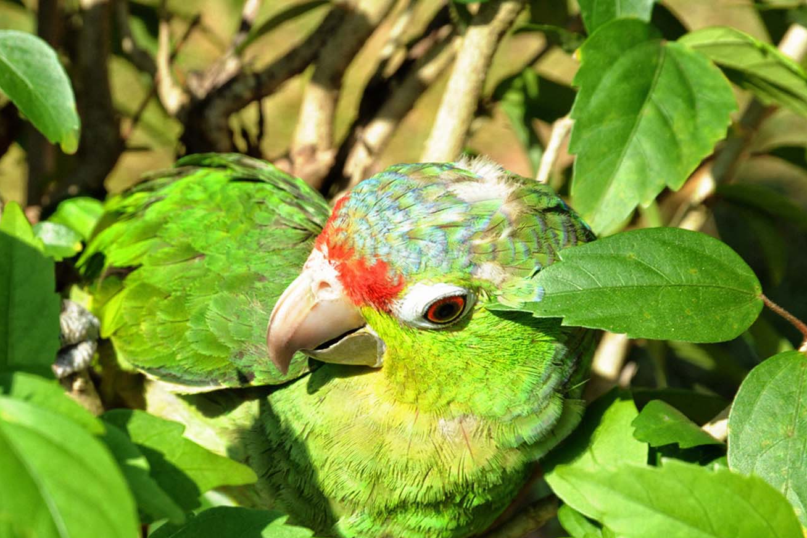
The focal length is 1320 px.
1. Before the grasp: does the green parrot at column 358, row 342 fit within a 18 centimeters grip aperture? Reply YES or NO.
YES.
